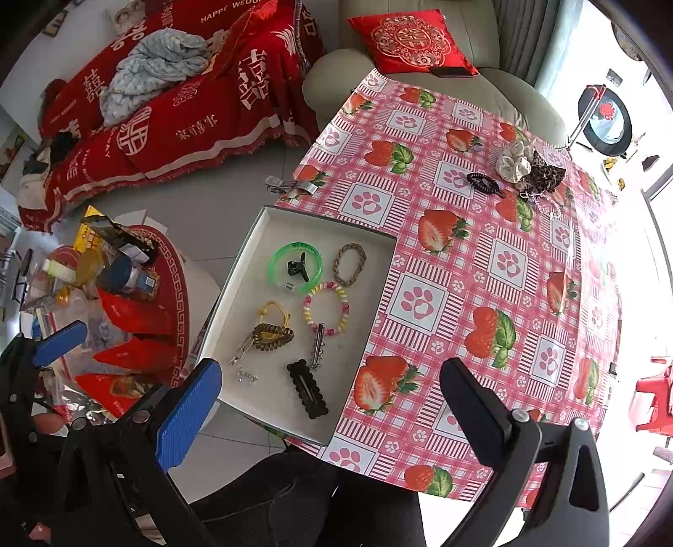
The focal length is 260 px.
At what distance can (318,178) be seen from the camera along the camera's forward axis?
1.416ft

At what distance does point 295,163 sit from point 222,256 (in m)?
0.551

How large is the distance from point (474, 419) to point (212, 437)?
1062 millimetres

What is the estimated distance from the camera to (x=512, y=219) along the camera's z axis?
0.365 m

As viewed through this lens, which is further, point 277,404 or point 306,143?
point 306,143

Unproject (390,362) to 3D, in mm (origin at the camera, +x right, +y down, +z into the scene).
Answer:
(81, 100, 329)

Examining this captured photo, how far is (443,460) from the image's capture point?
0.279m

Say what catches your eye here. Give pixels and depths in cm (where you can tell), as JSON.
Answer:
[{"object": "black coil hair tie", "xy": [484, 183]}, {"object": "table", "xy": [496, 260], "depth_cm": 35.0}, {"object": "shallow white tray", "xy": [248, 256], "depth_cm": 38.2}, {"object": "cream scrunchie", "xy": [514, 161], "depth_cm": 37.1}, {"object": "metal clip", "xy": [290, 184], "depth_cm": 43.3}, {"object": "leopard-print scrunchie", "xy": [544, 173]}]

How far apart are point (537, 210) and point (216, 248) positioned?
1120 mm

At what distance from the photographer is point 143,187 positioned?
1.211 metres

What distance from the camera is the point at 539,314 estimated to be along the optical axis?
31.6cm

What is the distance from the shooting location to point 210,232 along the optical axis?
3.494ft

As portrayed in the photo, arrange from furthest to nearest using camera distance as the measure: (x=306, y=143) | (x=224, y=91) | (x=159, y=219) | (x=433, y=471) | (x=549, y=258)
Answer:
(x=159, y=219), (x=306, y=143), (x=224, y=91), (x=549, y=258), (x=433, y=471)

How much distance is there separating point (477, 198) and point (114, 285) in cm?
83.0

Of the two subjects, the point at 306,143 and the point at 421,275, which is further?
the point at 306,143

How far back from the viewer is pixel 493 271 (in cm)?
34.6

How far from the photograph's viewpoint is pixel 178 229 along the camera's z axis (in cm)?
109.6

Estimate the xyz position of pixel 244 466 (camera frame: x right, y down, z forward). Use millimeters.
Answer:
(-328, 690, 787)
